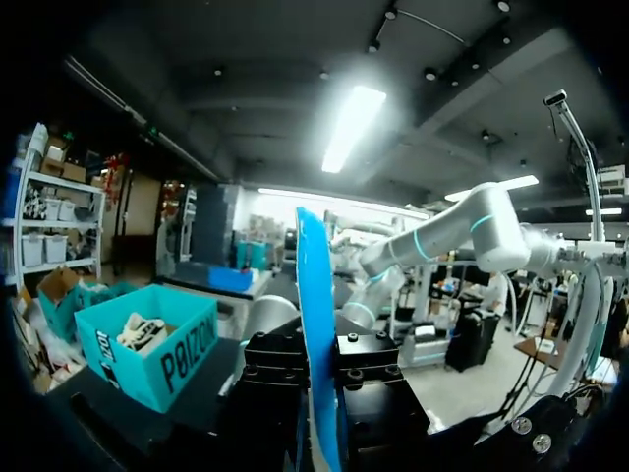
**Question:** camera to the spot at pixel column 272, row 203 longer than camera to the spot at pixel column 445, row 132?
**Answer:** Yes.

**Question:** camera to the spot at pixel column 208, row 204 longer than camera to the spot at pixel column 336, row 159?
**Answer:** No.

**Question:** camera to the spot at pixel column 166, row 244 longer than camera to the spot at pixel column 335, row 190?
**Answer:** No.

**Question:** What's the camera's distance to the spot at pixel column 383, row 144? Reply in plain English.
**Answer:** It's about 3.88 m away.

